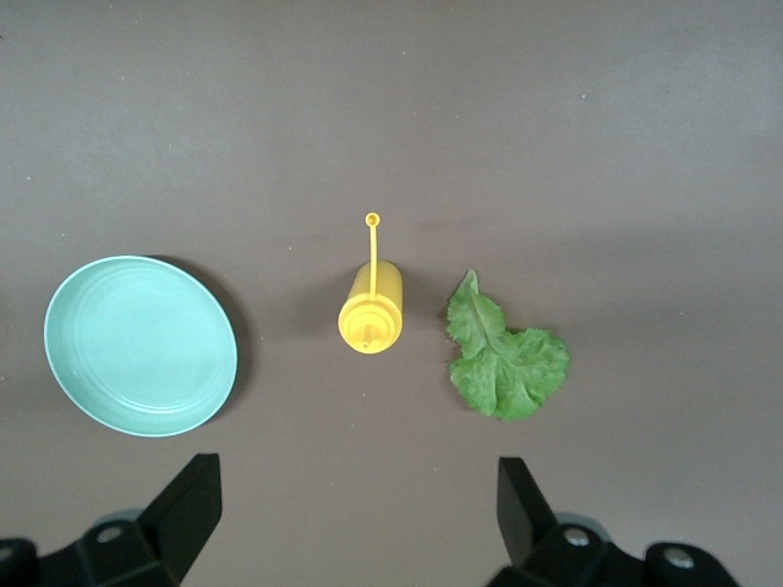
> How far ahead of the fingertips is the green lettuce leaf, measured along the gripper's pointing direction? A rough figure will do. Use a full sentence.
Along the gripper's pointing direction, the green lettuce leaf lies ahead of the fingertips by 33 cm.
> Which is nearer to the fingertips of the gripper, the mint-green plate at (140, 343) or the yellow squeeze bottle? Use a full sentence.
Checking the mint-green plate against the yellow squeeze bottle, the one nearer my gripper is the yellow squeeze bottle.
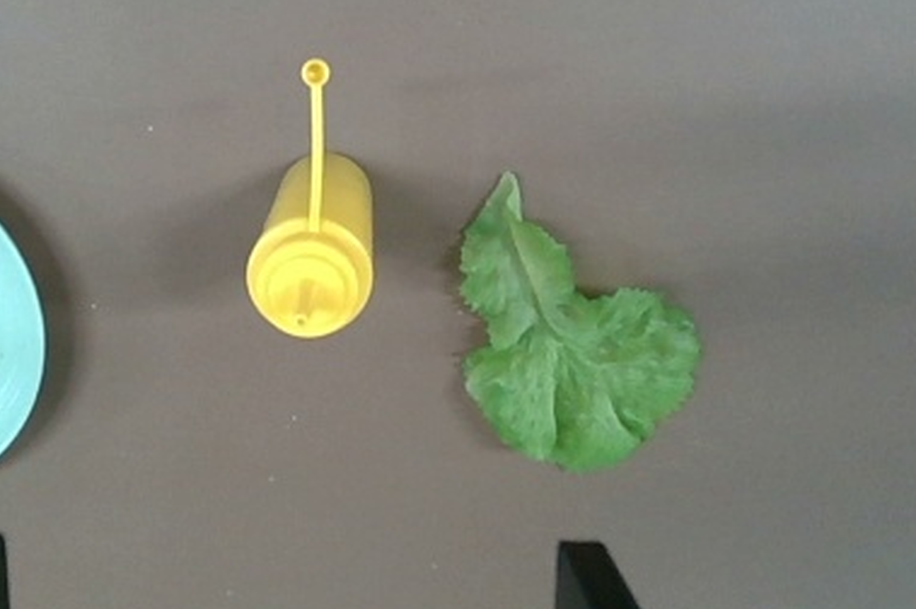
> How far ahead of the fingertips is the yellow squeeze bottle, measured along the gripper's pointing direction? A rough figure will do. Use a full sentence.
Along the gripper's pointing direction, the yellow squeeze bottle lies ahead of the fingertips by 18 cm.
